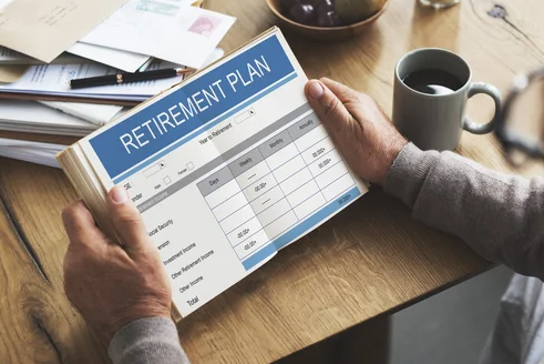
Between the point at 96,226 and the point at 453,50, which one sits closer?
the point at 96,226

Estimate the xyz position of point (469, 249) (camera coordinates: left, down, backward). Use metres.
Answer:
(-0.25, 0.08, -0.88)

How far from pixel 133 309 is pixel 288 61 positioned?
1.19 ft

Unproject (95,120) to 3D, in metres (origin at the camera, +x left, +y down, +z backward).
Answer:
(0.24, -0.08, -0.96)

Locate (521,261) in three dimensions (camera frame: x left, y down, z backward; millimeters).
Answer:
(-305, 97, -850)

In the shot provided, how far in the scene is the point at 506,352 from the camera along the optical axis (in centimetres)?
119

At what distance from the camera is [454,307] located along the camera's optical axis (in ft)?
5.47

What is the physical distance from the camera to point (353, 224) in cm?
90

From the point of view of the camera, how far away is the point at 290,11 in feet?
3.67

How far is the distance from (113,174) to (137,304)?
0.50ft

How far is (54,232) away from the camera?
0.92m

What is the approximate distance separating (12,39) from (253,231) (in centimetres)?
48

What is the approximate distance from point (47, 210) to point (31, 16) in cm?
32

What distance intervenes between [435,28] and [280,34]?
14.2 inches

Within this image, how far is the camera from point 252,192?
2.83ft

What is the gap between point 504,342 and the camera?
118cm

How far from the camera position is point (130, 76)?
3.30ft

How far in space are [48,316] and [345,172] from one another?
41 centimetres

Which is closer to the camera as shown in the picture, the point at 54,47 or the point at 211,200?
the point at 211,200

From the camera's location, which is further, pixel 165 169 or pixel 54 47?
pixel 54 47

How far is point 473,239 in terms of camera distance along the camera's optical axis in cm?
86
